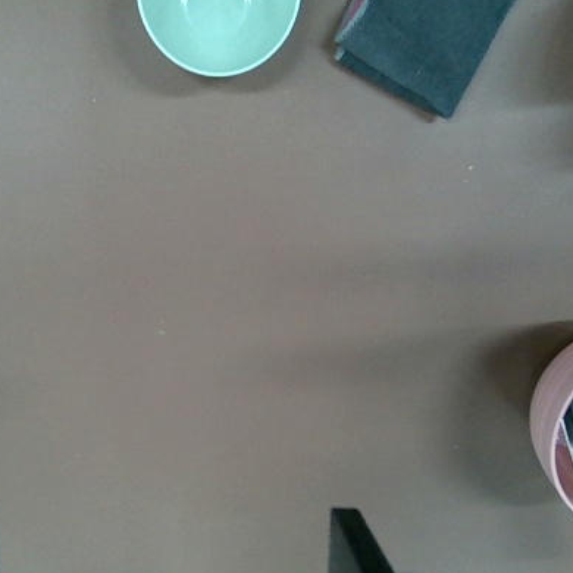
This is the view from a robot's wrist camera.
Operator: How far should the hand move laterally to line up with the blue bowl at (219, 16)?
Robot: 2.6 centimeters right
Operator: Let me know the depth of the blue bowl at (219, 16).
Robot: around 45.7 centimeters
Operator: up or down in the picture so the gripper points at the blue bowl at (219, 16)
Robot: up
